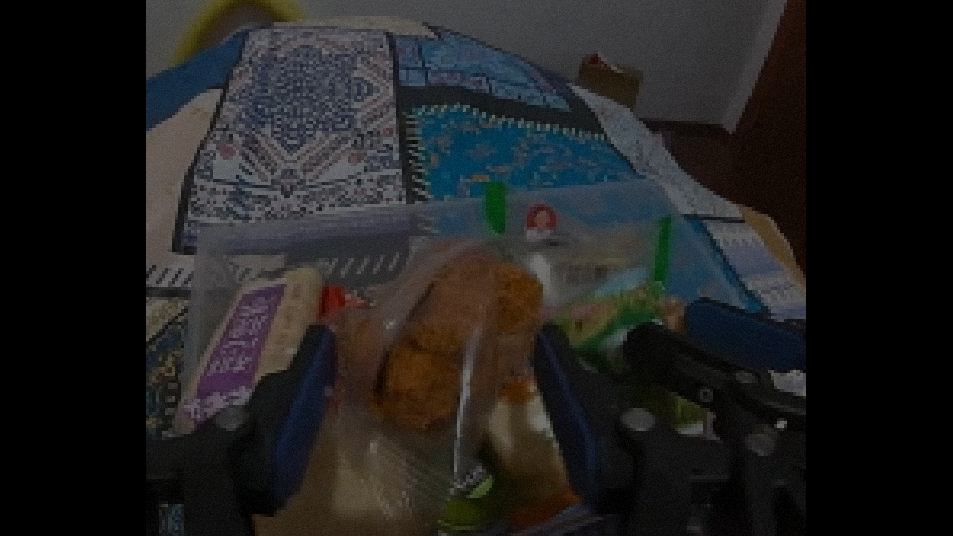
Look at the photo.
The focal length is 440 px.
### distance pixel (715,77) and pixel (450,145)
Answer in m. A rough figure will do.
1.87 metres.

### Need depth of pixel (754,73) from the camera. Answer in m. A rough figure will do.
1.59 metres.

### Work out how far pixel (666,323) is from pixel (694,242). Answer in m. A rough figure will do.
0.06 metres.

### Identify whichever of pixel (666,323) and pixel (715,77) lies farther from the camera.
Pixel (715,77).

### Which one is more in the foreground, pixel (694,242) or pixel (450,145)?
Pixel (694,242).

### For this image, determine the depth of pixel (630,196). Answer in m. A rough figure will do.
0.23 metres.

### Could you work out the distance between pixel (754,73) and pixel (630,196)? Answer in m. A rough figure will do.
2.02 metres.

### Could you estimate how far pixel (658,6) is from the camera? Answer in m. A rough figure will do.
1.29 metres.

